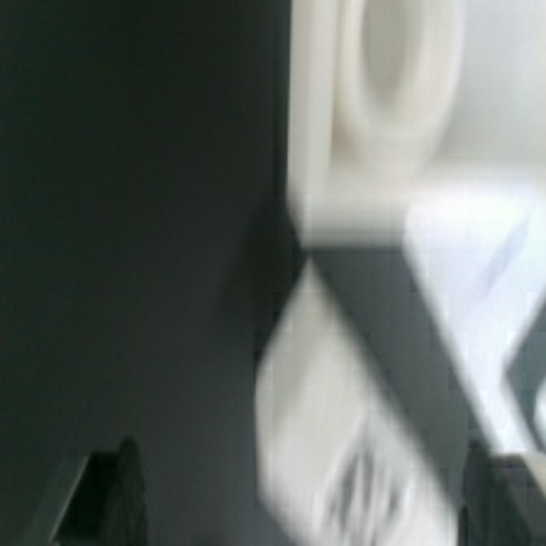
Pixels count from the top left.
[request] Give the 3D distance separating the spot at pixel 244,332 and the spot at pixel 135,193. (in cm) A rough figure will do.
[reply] 5 cm
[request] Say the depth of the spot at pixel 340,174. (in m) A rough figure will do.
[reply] 0.14 m
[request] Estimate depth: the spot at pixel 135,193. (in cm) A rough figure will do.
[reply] 13 cm
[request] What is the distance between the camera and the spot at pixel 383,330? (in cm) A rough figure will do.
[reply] 15 cm
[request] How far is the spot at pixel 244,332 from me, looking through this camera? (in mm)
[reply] 146 mm
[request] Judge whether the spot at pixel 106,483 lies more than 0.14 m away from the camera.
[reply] no
